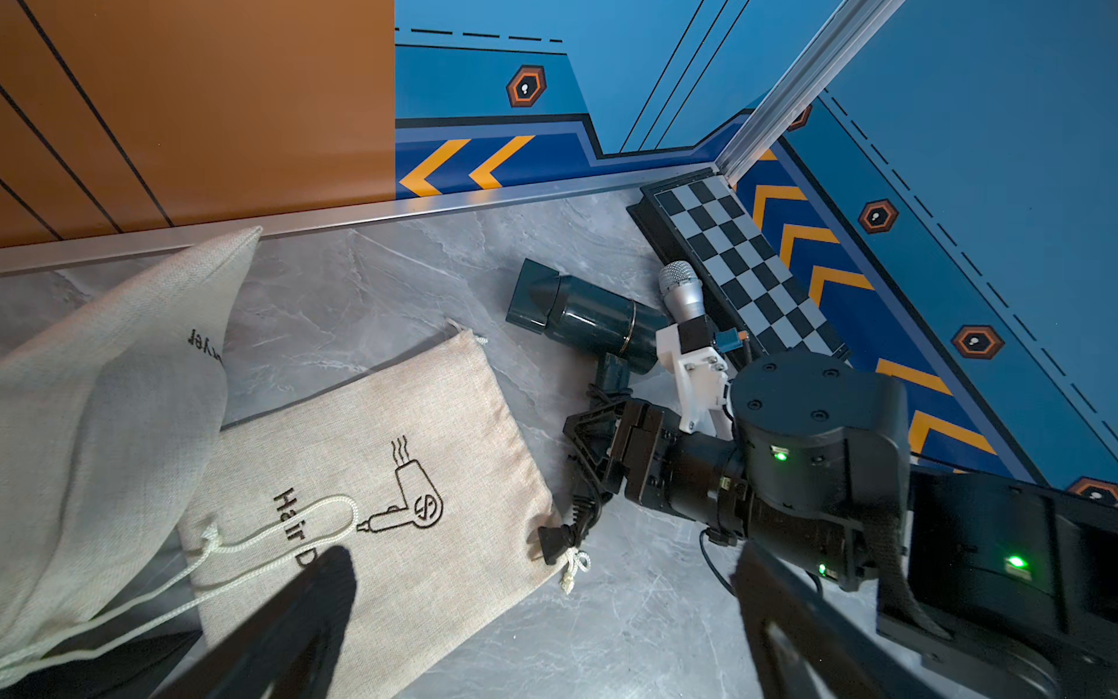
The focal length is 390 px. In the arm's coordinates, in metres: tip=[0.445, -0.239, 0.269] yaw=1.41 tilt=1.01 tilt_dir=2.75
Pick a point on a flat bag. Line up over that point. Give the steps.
Flat bag: pixel (374, 472)
Where the gripper would land: (438, 570)
Error right in the image ≈ -0.058 m
Error up in the image ≈ 0.065 m
Image right, in the arm's axes = (cos(yaw), sin(yaw)) = (cos(1.41), sin(1.41)) = (0.160, 0.987)
Image up, in the arm's axes = (-sin(yaw), cos(yaw)) = (-0.987, 0.160)
Move = error right × image right + error up × image up = -0.058 × (0.160, 0.987) + 0.065 × (-0.987, 0.160) = (-0.073, -0.047) m
Target = tip + move = (0.445, -0.239) + (-0.073, -0.047) = (0.372, -0.286) m
Length of the move = √((-0.073)² + (-0.047)²) = 0.087 m
Already lined up (within 0.02 m)? 0.087 ≥ 0.02, so no
